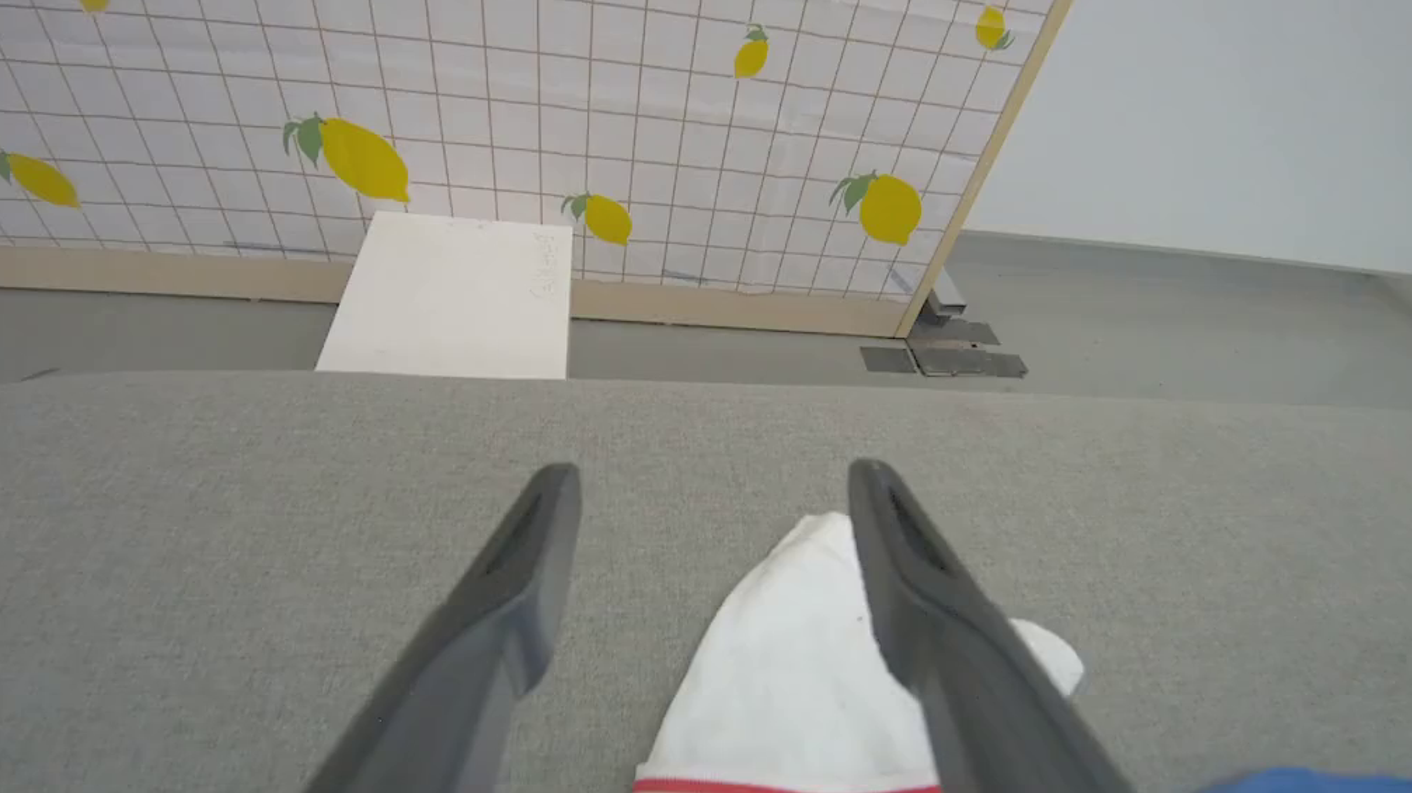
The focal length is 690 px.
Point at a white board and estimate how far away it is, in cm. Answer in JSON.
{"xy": [455, 303], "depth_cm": 61.5}
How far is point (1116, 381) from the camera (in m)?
0.858
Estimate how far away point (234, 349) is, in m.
0.703
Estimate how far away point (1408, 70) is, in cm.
82.5
